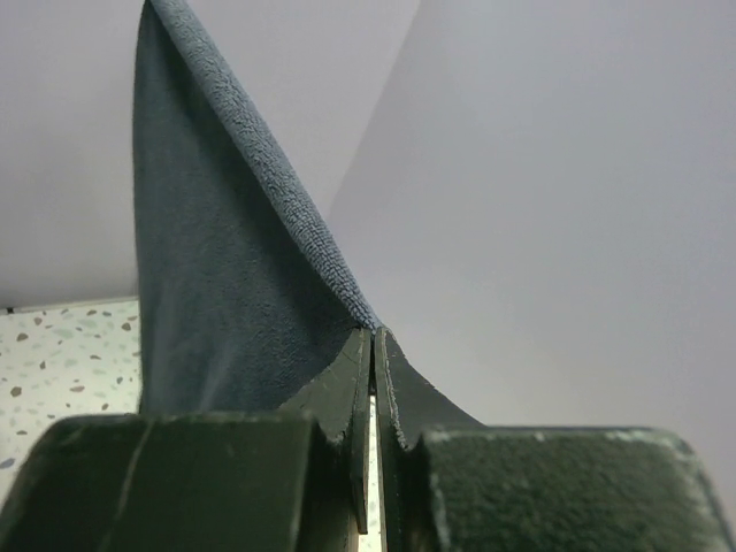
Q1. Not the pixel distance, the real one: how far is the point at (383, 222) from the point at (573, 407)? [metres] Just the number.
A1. 0.555

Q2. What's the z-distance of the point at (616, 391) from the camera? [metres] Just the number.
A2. 0.709

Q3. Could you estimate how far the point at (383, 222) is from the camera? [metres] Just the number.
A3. 1.051

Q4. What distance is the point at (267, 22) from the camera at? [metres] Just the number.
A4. 0.779

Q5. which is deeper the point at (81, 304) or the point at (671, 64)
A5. point at (81, 304)

